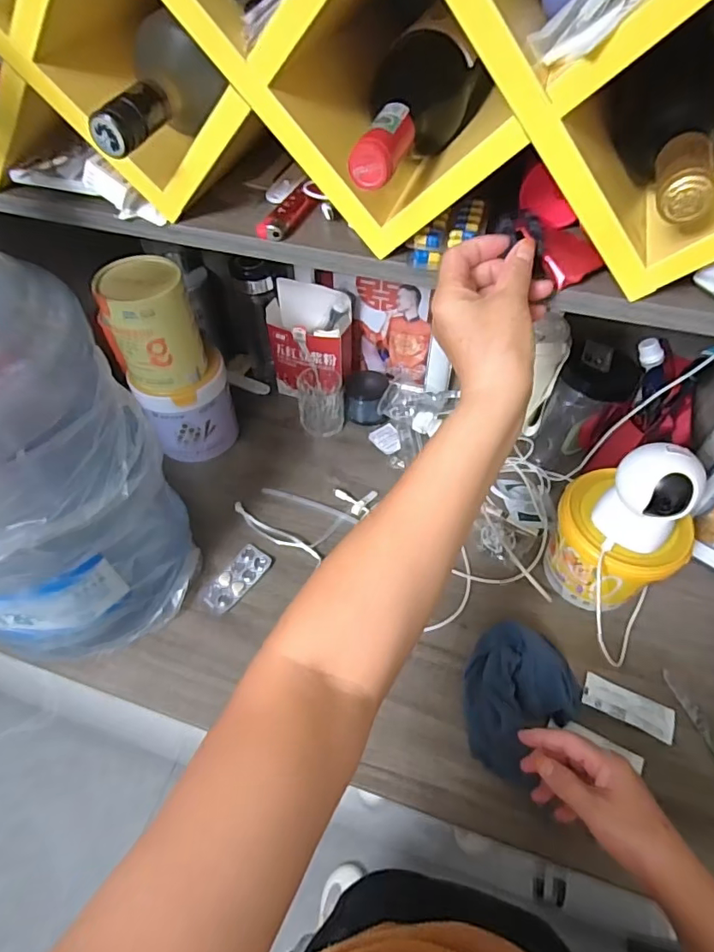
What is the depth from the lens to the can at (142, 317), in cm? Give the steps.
Edges: (127, 257), (171, 397)
Physical size across the view: about 18.5 cm
Size in pixels = sqrt((171 - 127)^2 + (397 - 257)^2) = 147 px
Focal length: about 510 px
Distance from the camera = focal length * physical size / size in pixels = 510 * 18.5 / 147 = 64.2 cm
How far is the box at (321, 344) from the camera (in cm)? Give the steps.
Edges: (294, 280), (294, 397)
Physical size across the view: about 18.1 cm
Size in pixels = 397 - 280 = 117 px
Distance from the camera = focal length * physical size / size in pixels = 510 * 18.1 / 117 = 78.9 cm
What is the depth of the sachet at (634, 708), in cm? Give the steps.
Edges: (583, 685), (675, 730)
Physical size across the view: about 11.0 cm
Size in pixels = sqrt((675 - 583)^2 + (730 - 685)^2) = 102 px
Distance from the camera = focal length * physical size / size in pixels = 510 * 11.0 / 102 = 55.0 cm
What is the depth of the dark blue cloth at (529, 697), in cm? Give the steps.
Edges: (549, 640), (478, 760)
Physical size across the view: about 14.8 cm
Size in pixels = sqrt((549 - 478)^2 + (760 - 640)^2) = 139 px
Distance from the camera = focal length * physical size / size in pixels = 510 * 14.8 / 139 = 54.3 cm
